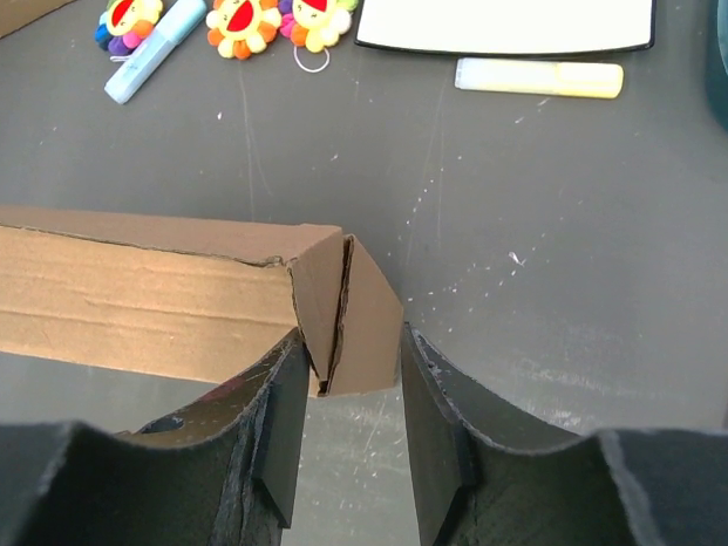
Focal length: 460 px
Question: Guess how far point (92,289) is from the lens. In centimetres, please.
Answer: Looks like 18.0 cm.

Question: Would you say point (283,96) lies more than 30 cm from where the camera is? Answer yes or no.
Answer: yes

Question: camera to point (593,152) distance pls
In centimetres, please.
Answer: Roughly 33.1 cm from the viewpoint.

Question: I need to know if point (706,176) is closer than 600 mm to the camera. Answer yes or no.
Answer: yes

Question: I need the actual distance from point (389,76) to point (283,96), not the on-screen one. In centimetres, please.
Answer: About 9.1 cm apart.

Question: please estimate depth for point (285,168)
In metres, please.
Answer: Roughly 0.376 m from the viewpoint.

